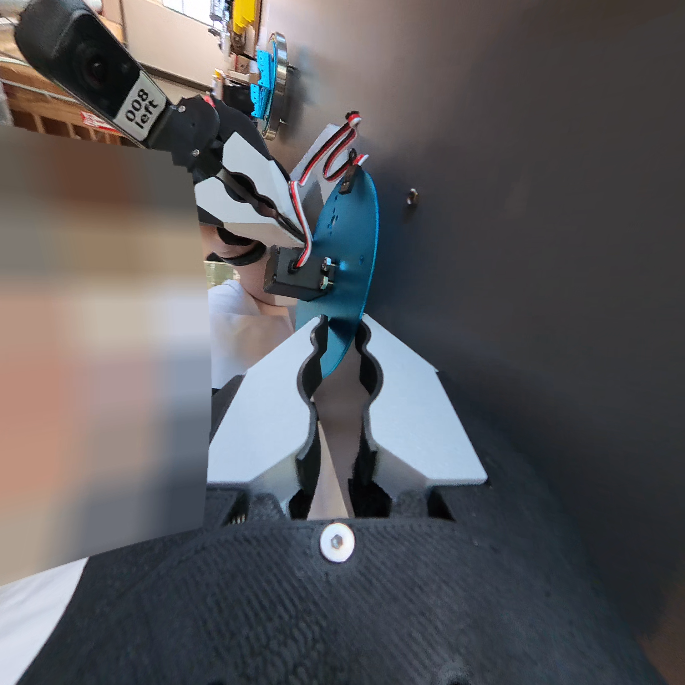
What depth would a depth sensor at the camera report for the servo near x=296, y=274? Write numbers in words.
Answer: one hundred sixty millimetres
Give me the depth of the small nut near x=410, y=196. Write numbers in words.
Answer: one hundred thirty-four millimetres
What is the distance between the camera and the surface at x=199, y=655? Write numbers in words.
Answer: thirty-nine millimetres
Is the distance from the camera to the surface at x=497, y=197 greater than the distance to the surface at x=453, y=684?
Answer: yes
